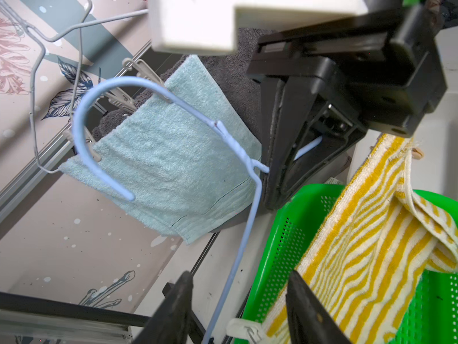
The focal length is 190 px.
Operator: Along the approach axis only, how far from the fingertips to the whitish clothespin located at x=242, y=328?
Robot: 2.9 cm
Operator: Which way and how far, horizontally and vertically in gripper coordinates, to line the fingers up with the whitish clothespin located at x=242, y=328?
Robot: right: 0.4 cm, then down: 10.6 cm
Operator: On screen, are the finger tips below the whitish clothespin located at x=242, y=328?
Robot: no
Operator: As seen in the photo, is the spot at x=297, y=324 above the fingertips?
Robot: no
